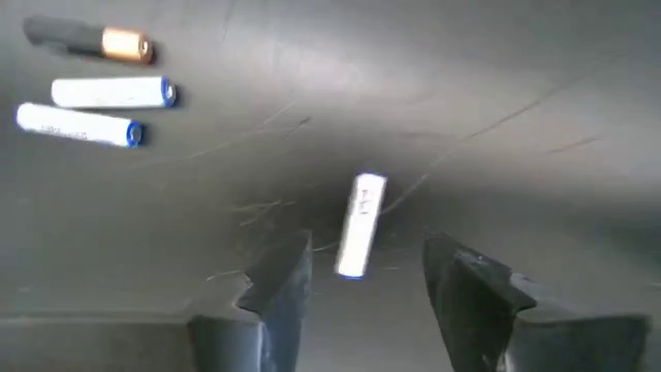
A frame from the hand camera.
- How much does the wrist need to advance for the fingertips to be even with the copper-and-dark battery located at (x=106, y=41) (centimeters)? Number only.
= 3.8
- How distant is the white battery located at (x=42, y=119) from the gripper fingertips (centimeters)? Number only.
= 12.9
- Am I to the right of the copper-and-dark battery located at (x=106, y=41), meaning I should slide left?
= yes
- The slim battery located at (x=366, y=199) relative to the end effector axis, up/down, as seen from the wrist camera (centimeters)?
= 0.5 up
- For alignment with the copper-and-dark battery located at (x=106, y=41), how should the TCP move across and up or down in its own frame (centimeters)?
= 9.5 left and 6.3 up
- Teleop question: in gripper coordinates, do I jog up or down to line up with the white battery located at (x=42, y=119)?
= up
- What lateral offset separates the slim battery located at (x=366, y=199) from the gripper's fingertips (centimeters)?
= 0.2 right
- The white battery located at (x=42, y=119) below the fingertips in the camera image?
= no
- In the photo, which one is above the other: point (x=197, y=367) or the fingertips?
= the fingertips
